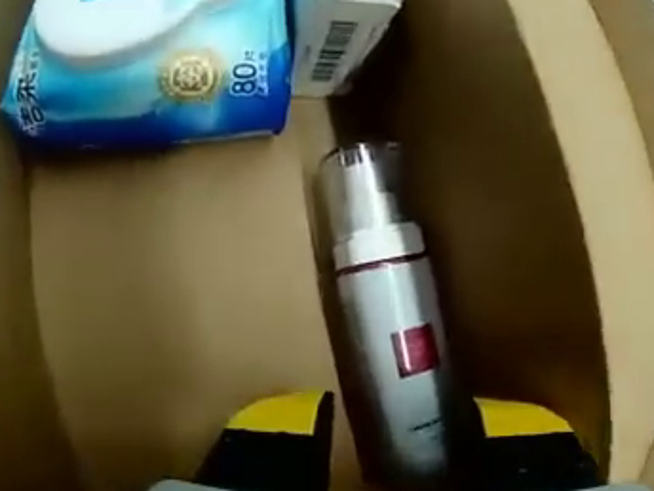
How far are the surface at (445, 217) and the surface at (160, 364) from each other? 0.109 metres
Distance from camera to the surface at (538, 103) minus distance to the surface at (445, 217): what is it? -0.041 metres
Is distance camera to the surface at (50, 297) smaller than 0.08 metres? no
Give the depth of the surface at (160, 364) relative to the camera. 0.130 metres
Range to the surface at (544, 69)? 0.077 metres
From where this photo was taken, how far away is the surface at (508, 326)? 0.096 metres
